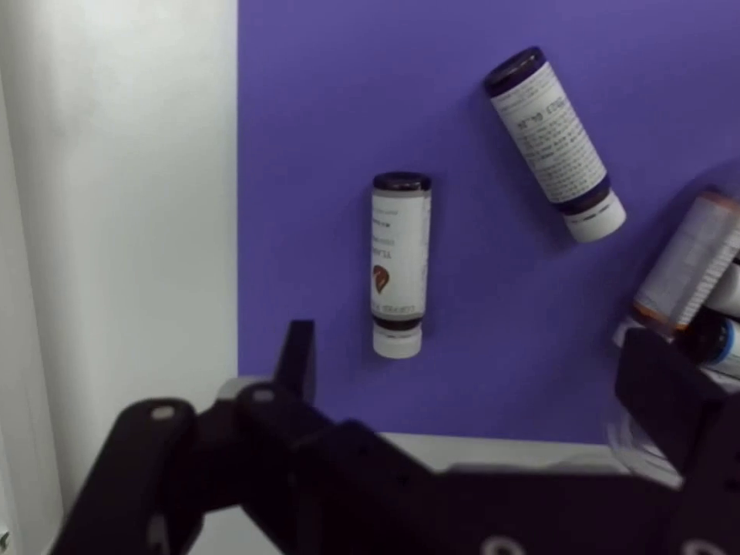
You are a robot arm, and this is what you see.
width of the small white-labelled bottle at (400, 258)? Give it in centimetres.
2.5cm
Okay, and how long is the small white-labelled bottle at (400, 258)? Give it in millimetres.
85mm
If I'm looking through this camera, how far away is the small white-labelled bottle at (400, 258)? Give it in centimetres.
23.5cm
